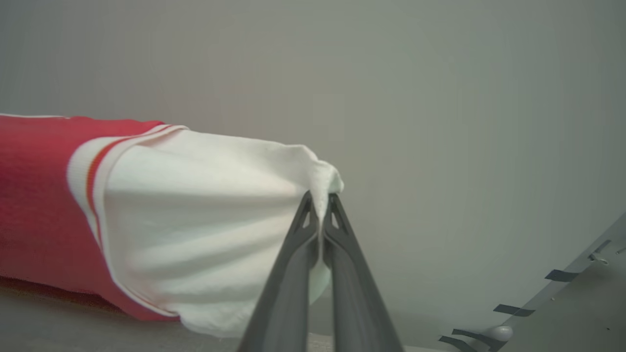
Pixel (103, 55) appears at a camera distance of 23.1 centimetres.
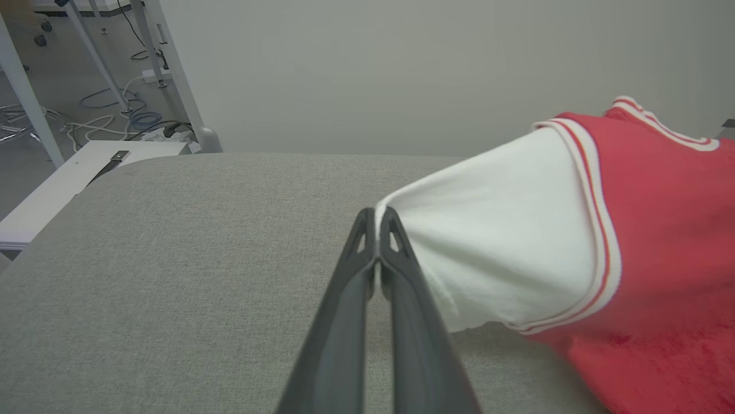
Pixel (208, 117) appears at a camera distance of 60.9 centimetres.
